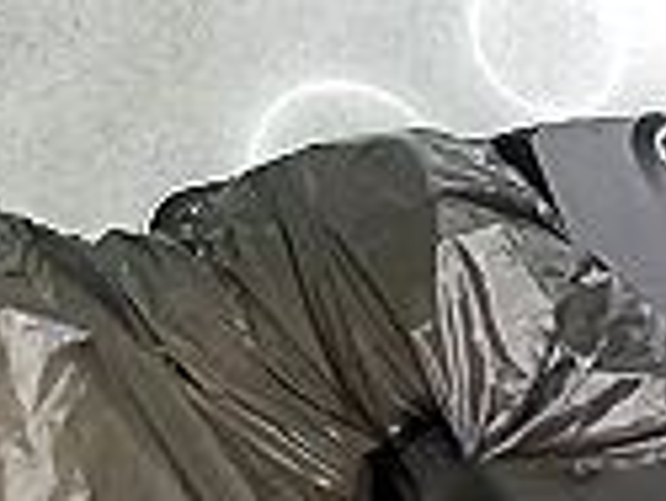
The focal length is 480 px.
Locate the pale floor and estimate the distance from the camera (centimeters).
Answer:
(77, 82), 73.0 centimeters

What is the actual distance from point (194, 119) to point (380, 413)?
0.726m

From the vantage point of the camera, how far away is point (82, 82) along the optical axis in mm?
732

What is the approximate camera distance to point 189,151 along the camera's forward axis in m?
0.755

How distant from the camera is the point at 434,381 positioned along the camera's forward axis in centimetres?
12.0

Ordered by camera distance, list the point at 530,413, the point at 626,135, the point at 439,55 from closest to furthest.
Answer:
the point at 530,413, the point at 626,135, the point at 439,55

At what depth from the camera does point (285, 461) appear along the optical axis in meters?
0.126

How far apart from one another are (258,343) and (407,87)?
31.73 inches

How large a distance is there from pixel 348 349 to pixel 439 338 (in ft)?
0.081

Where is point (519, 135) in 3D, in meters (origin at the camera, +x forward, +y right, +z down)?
(0.546, 0.209, -0.129)

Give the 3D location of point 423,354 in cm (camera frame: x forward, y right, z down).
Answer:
(12.2, 2.3, 2.6)

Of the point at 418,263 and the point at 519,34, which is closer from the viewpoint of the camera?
the point at 418,263

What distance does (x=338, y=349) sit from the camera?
0.134 metres

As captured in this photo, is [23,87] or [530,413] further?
[23,87]

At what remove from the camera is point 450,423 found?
0.387ft

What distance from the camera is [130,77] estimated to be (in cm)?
75.1

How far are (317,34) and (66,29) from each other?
40.1cm

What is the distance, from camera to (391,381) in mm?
125
